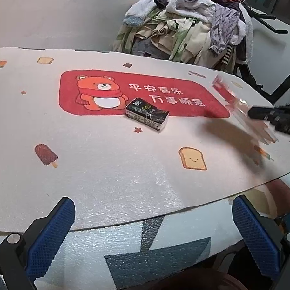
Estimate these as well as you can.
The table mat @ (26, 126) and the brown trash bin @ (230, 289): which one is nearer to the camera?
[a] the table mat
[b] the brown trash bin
a
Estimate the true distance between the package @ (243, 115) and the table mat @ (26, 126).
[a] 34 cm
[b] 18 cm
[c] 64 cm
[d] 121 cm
a
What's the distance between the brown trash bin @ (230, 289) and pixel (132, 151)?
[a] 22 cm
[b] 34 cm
b
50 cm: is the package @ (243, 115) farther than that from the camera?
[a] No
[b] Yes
a
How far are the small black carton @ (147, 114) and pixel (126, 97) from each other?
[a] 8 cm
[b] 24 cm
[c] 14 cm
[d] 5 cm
a
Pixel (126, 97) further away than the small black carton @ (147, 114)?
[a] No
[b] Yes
b
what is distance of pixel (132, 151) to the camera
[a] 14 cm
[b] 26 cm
b
